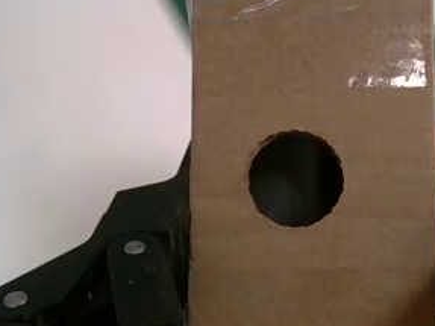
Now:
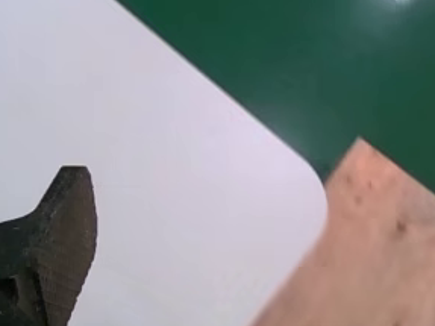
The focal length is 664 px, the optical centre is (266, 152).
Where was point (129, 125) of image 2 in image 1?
[118, 59]
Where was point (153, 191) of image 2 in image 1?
[122, 115]
